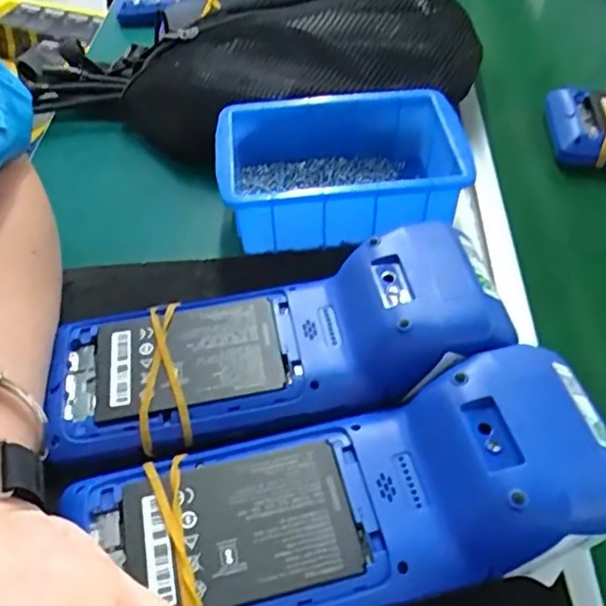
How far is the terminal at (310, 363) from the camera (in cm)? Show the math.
Endpoints: (46, 430), (496, 301)
Actual size ≈ 22.5 cm
Size in pixels = √((496 − 46)² + (430 − 301)²) = 468 px
Focal length ≈ 630 px
Depth = focal length × actual size ÷ size in pixels = 630 × 22.5 ÷ 468 = 30.3 cm
